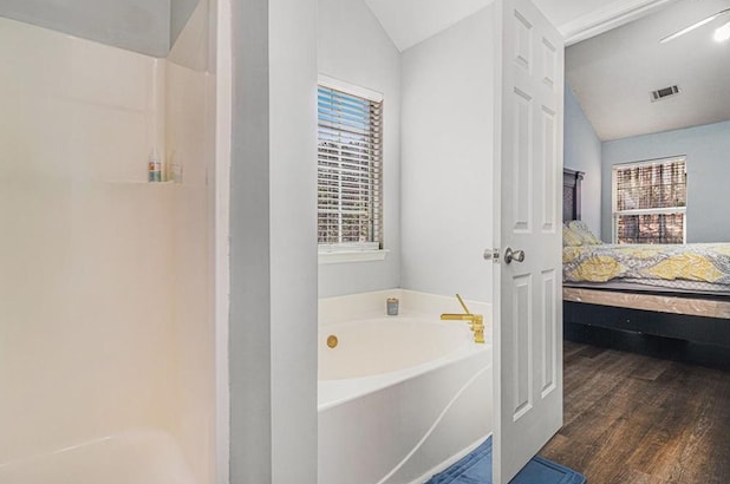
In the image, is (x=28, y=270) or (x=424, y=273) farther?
(x=424, y=273)

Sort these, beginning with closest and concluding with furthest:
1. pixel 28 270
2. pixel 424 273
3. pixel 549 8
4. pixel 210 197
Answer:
pixel 210 197 → pixel 28 270 → pixel 549 8 → pixel 424 273

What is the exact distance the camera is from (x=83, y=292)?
4.71 feet

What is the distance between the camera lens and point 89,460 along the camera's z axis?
55.4 inches

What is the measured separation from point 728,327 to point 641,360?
61 centimetres

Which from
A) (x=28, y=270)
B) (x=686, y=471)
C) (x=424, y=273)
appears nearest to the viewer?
(x=28, y=270)

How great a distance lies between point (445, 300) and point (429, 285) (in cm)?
18

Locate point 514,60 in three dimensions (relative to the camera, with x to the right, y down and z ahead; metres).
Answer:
(0.61, -0.73, 1.59)

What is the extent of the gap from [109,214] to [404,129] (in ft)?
6.59

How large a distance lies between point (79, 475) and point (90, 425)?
159 millimetres

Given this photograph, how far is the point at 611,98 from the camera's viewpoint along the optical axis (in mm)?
4929

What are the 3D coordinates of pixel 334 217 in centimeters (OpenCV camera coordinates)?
(-20, -16, 258)

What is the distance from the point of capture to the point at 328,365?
91.5 inches

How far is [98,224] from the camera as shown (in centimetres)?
146

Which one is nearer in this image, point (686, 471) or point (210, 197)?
point (210, 197)

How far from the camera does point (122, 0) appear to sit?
150cm

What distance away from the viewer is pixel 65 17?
4.60ft

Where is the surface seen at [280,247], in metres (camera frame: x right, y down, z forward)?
(-0.21, 0.01, 0.97)

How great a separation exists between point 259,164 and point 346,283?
5.52ft

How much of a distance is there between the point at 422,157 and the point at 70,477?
2.44 m

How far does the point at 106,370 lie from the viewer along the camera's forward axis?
1.48m

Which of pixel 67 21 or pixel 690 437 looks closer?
pixel 67 21

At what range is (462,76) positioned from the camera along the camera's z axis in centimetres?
252
